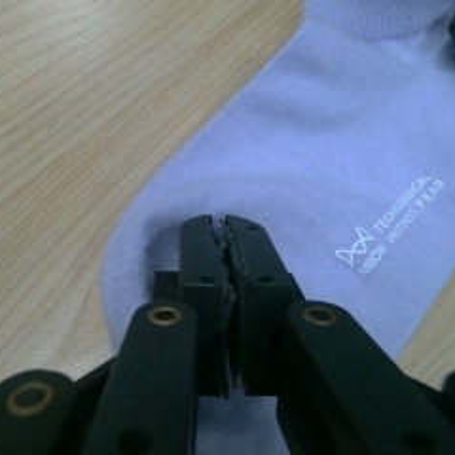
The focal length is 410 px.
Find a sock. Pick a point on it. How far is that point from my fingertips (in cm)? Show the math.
Where the fingertips would meet: at (211, 255), depth ≈ 11.4 cm
Sock: at (366, 148), depth ≈ 11.9 cm
Ahead = object depth - fingertip depth = 11.9 - 11.4 = 0.5 cm
Right of the fingertips ≈ 4.5 cm
Down from the fingertips ≈ -3.0 cm
Straight-line distance = √(ahead² + right² + down²) = √(0.5² + 4.5² + (-3.0)²) = 5.4 cm
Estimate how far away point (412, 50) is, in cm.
14.1
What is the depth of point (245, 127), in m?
0.12
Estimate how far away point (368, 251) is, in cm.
10.0
